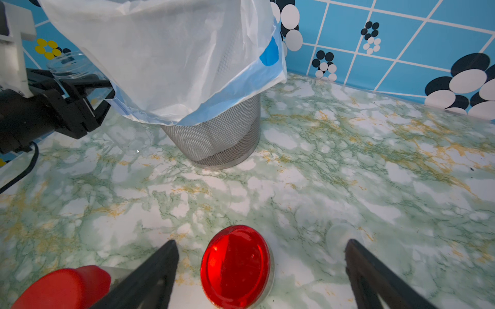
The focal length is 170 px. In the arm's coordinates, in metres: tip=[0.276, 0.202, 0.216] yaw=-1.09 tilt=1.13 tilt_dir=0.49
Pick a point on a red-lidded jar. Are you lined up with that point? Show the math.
Red-lidded jar: at (237, 267)
Where the gripper would land if lowered straight down: (261, 267)
Error right in the image ~ -0.021 m
Error up in the image ~ -0.001 m
Image right, in the arm's axes = (cos(yaw), sin(yaw)) = (cos(-1.09), sin(-1.09)) = (0.462, -0.887)
Image up, in the arm's axes = (-sin(yaw), cos(yaw)) = (0.887, 0.462)
Move = error right * image right + error up * image up = -0.021 * (0.462, -0.887) + (-0.001) * (0.887, 0.462) = (-0.011, 0.018) m
New position = tip + move = (0.276, 0.202) + (-0.011, 0.018) = (0.265, 0.220) m
Distance to move = sqrt((-0.011)**2 + 0.018**2) = 0.021 m
Lined up (within 0.02 m)? 0.021 >= 0.02, so no
